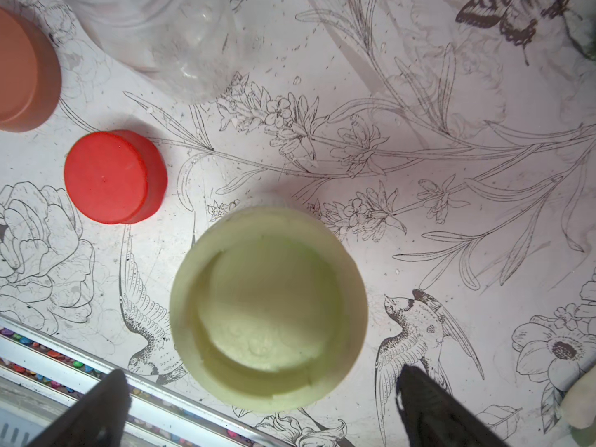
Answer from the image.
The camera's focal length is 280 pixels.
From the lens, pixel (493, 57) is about 23.8 cm away.
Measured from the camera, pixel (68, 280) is 22.9 cm away.
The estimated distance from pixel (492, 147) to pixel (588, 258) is 12.8 cm.
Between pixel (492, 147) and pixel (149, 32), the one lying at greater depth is pixel (492, 147).
